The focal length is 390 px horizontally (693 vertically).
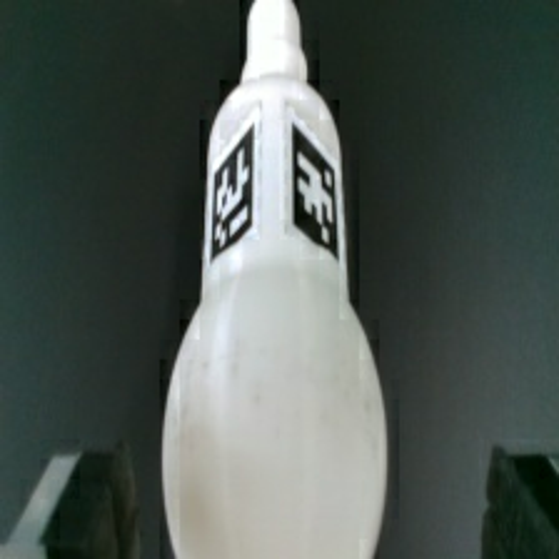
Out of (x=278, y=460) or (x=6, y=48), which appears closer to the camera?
(x=278, y=460)

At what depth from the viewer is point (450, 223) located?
159mm

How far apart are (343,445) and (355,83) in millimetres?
108

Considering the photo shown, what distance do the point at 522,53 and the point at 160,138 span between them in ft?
0.53

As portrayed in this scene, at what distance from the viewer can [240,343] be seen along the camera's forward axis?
0.09 metres

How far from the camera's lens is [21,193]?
155mm

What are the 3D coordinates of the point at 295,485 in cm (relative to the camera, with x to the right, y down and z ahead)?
(0.3, 2.5, 8.4)

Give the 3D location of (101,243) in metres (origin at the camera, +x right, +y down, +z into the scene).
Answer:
(-0.070, -0.007, 0.152)

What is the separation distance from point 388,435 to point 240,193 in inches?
2.94

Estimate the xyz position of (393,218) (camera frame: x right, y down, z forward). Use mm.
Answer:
(44, -13, 159)

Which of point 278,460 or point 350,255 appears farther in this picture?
point 350,255

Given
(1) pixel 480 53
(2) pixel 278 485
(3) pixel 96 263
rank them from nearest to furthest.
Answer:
(2) pixel 278 485, (3) pixel 96 263, (1) pixel 480 53

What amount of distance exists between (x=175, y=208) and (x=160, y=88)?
32 millimetres

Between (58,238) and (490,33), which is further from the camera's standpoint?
(490,33)

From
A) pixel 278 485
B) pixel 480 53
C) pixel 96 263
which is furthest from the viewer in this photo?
pixel 480 53

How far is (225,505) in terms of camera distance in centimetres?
8.5

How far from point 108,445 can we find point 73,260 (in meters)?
0.04

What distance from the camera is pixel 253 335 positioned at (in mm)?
90

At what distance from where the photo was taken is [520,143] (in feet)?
0.55

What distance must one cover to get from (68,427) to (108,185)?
5.4 centimetres

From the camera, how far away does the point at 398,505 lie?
0.448ft

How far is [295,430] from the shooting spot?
86 millimetres

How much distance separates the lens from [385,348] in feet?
0.48
